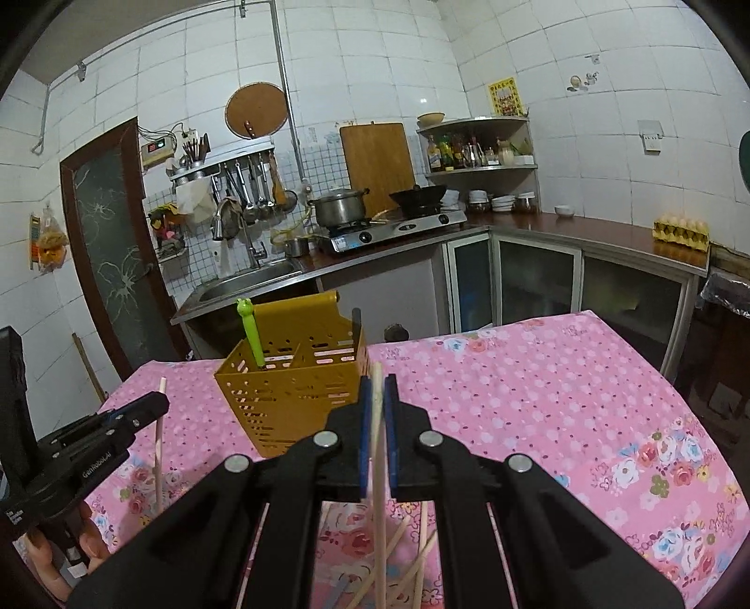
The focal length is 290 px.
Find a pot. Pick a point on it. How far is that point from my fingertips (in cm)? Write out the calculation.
Where the fingertips would meet: pixel (377, 387), depth: about 12.9 cm
Pot: pixel (342, 206), depth: about 126.2 cm
Forward = object depth - fingertip depth = 126.2 - 12.9 = 113.3 cm
Right of the fingertips: about -15.2 cm
Down from the fingertips: about -50.2 cm
Distance = sqrt(forward^2 + right^2 + down^2) = sqrt(113.3^2 + (-15.2)^2 + (-50.2)^2) = 124.9 cm
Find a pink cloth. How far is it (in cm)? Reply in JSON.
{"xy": [561, 392], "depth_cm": 30.6}
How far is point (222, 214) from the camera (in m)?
1.151
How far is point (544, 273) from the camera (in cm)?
116.2
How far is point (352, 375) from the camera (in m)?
0.247
